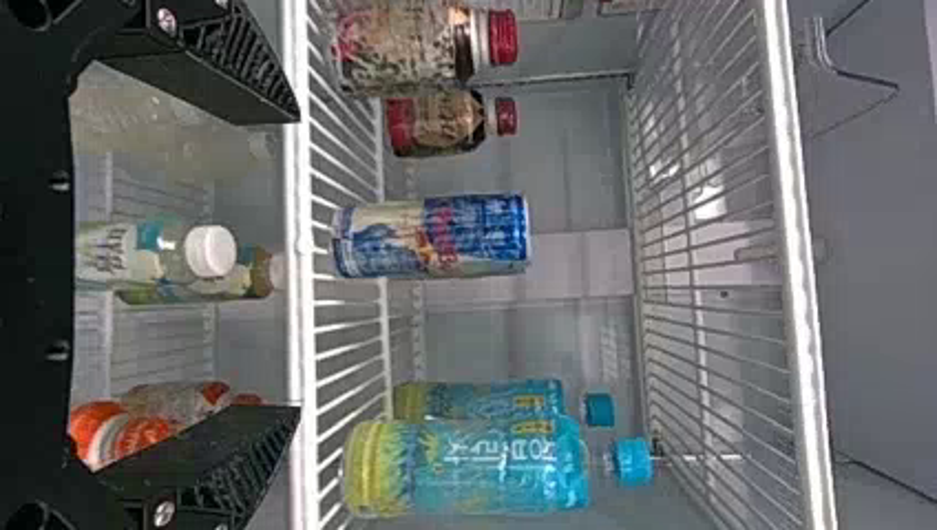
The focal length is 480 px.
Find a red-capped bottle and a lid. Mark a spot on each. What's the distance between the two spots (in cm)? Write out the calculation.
Red-capped bottle: at (440, 124), depth ≈ 46.6 cm
Lid: at (208, 239), depth ≈ 35.9 cm
Difference across the image ≈ 20.4 cm
Depth difference = 46.6 - 35.9 = 10.7 cm
Straight-line distance = √(difference across the image² + depth difference²) = √(20.4² + 10.7²) = 23.0 cm
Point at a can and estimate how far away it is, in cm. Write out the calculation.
Pixel: (443, 237)
Edge pixels: (334, 236), (529, 236)
Size in the image = 529 - 334 = 195 px
Real size ≈ 12.9 cm
Depth = focal length × real size / size in the image = 480 × 12.9 / 195 = 31.8 cm
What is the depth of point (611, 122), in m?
0.620
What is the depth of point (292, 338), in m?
0.277
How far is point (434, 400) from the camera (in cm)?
44.6
